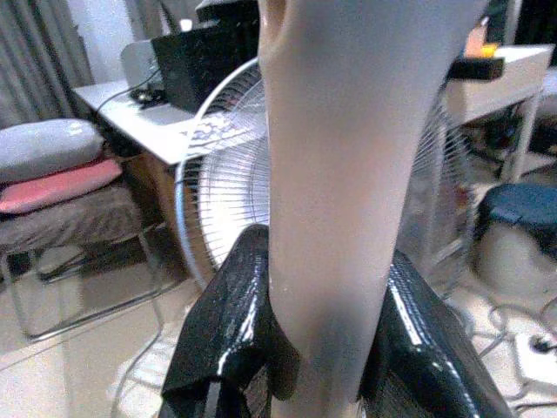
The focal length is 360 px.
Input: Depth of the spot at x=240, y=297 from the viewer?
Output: 2.5 inches
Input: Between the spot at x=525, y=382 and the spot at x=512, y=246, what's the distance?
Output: 13.7 inches
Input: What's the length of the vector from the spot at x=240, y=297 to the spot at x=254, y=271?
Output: 0.2 inches
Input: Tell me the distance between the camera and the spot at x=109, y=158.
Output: 46.6 inches
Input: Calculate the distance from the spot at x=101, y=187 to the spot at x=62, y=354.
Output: 20.4 inches
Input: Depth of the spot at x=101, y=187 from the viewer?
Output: 46.1 inches
